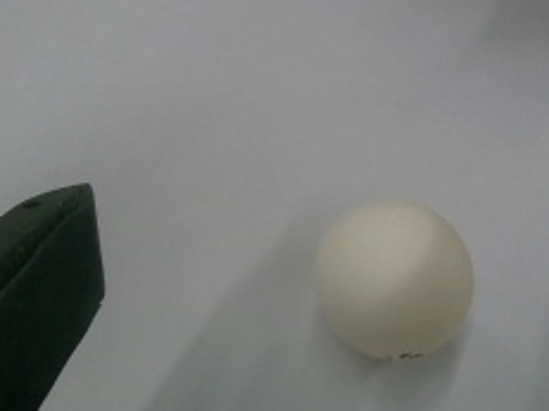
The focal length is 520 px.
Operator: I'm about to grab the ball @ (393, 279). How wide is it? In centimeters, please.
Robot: ~3.9 centimeters
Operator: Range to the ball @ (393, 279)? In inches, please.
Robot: ~4.7 inches
